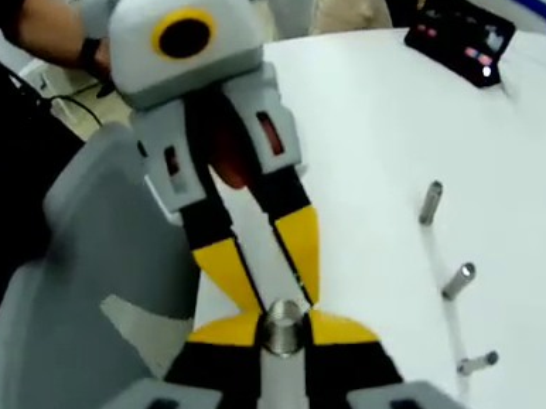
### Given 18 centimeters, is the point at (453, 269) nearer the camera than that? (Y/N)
N

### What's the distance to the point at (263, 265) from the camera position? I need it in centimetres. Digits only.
30.3

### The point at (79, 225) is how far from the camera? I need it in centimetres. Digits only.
25.1

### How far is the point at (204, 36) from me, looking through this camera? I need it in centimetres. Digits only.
10.8

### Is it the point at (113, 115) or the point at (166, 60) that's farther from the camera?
point at (113, 115)

